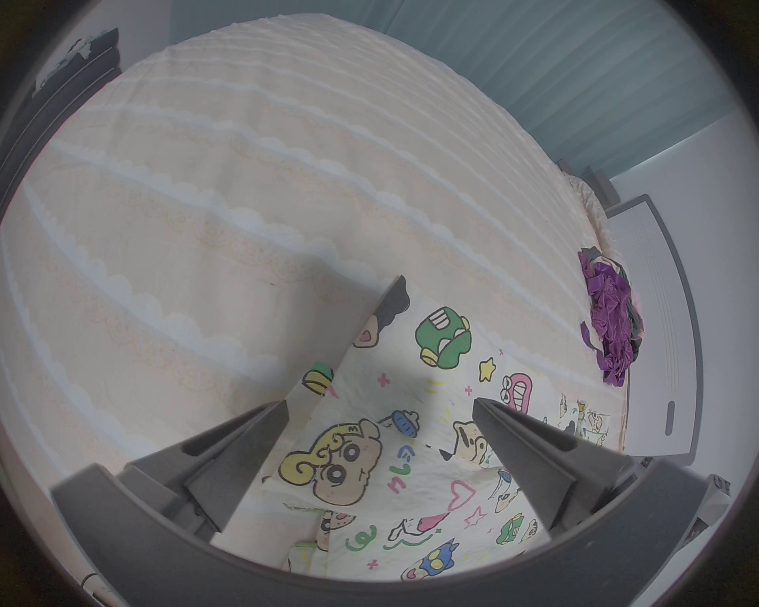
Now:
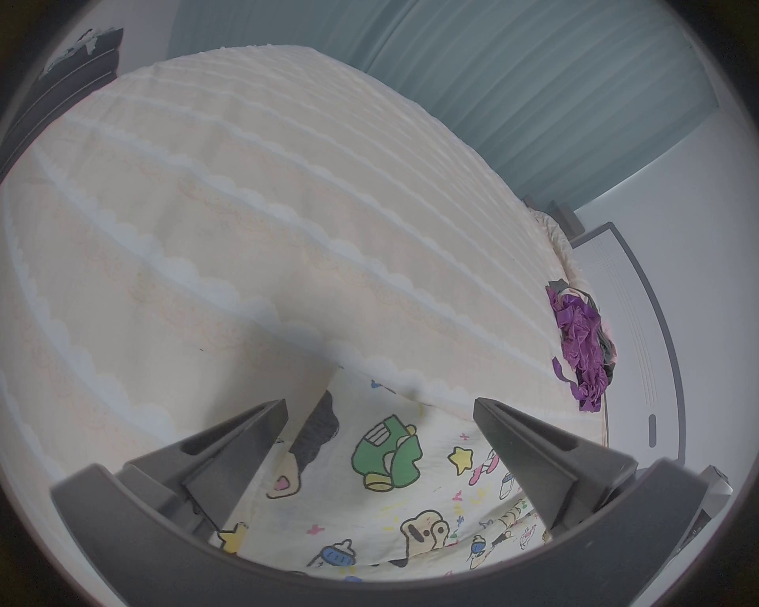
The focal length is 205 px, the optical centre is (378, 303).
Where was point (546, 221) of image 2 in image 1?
[581, 187]
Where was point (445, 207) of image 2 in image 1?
[479, 165]
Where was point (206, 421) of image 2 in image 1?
[276, 348]
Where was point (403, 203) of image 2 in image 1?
[439, 160]
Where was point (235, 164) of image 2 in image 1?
[281, 126]
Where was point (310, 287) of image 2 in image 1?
[364, 232]
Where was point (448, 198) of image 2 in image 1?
[481, 157]
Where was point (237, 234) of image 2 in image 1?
[294, 186]
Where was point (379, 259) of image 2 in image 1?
[422, 210]
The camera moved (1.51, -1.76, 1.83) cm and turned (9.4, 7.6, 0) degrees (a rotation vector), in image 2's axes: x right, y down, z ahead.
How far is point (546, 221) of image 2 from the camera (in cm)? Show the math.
Match in image 1: (581, 187)
Lens distortion: too large to triangulate
Estimated depth ≈ 95.6 cm
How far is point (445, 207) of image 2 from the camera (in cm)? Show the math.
Match in image 1: (479, 165)
Lens distortion: too large to triangulate
Estimated depth ≈ 29.7 cm
